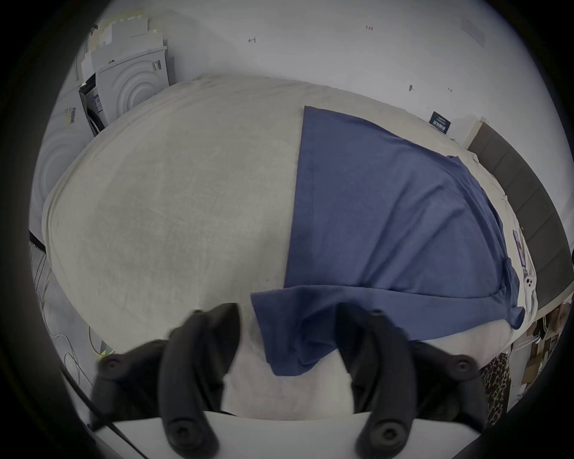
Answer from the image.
Is the surface at 326,217 more in the foreground than the surface at 422,137?
Answer: yes
Is the surface at 158,256 more in the foreground than the surface at 308,98?
Answer: yes
Is the surface at 256,250 more in the foreground than the surface at 349,142?
Answer: yes
Please estimate how far the surface at 326,217 lies from the surface at 308,98. Report lengths in inches. Answer in a sentence.
Answer: As the crow flies, the surface at 326,217 to the surface at 308,98 is 17.9 inches.
